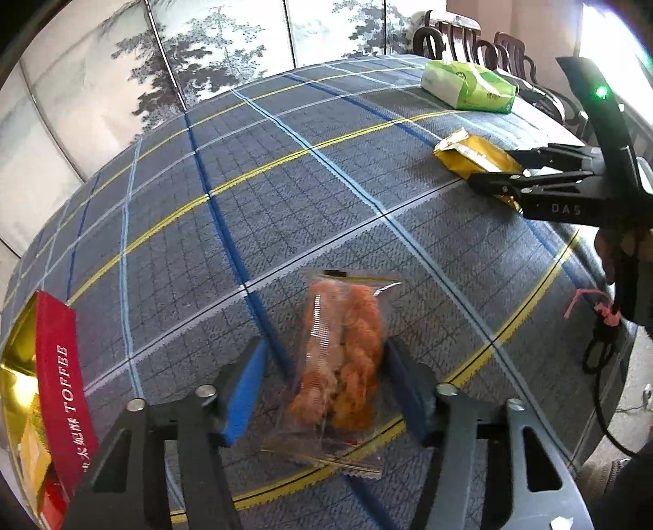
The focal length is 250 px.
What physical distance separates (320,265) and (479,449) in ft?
0.462

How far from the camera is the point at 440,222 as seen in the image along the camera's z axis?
6.31 inches

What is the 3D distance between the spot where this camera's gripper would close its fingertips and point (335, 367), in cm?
2.6

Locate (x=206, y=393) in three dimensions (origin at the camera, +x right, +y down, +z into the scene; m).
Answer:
(-0.040, 0.039, 0.071)

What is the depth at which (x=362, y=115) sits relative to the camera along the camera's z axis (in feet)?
0.811

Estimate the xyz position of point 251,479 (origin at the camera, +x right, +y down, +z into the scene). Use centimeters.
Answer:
(-3.8, 10.2, 9.3)

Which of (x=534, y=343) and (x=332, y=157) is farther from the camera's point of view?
(x=332, y=157)

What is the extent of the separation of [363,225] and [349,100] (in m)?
0.231

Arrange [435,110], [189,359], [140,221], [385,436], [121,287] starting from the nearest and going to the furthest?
1. [385,436]
2. [189,359]
3. [121,287]
4. [140,221]
5. [435,110]

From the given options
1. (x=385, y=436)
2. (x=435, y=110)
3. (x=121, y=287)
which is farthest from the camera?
(x=435, y=110)

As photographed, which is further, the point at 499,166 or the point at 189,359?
the point at 499,166

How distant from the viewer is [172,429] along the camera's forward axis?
2.32 inches

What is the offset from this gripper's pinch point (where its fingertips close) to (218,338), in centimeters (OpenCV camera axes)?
(-6.2, 0.0, 0.3)

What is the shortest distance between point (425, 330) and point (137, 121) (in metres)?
1.014

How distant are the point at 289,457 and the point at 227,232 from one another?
151 mm

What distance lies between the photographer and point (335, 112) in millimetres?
256

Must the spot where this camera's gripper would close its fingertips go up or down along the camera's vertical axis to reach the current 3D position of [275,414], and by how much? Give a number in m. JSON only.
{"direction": "down", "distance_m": 0.034}

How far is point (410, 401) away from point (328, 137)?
0.237 metres

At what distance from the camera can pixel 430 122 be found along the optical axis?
235 mm

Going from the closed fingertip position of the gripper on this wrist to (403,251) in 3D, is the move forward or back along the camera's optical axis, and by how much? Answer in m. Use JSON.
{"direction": "forward", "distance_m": 0.021}

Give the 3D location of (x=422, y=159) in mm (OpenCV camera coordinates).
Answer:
(88, -107, 197)

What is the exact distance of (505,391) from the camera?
0.334 ft

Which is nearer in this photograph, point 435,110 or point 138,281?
point 138,281

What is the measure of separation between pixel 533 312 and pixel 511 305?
0.063 feet

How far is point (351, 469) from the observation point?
3.66 inches

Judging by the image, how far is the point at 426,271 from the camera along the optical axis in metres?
0.143

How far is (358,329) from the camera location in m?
0.111
